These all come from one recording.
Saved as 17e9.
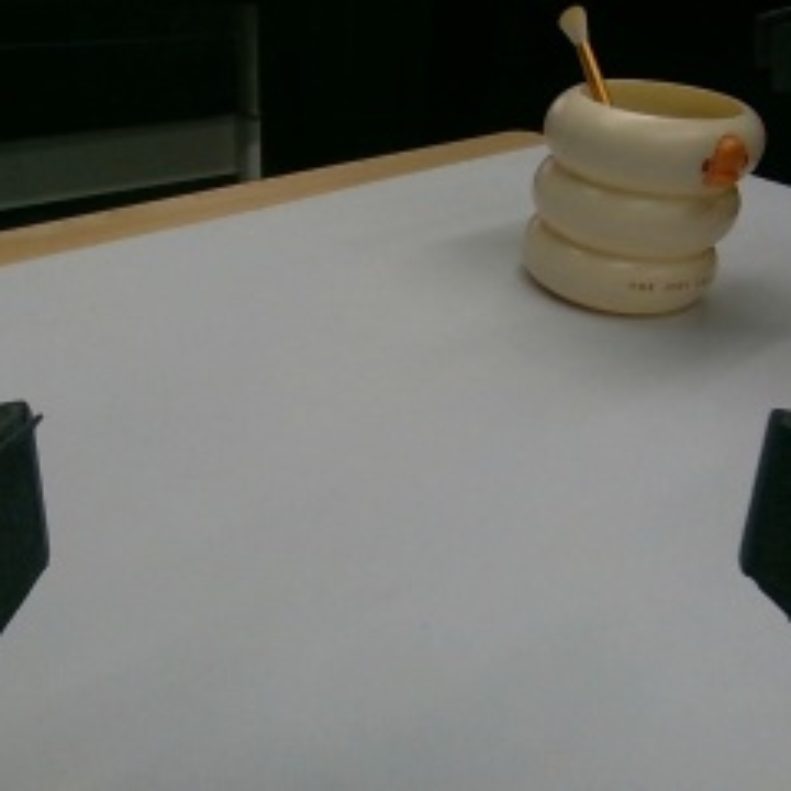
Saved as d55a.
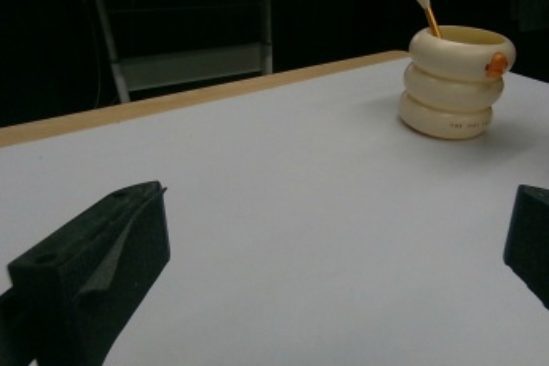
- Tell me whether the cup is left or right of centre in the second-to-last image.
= right
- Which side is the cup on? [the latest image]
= right
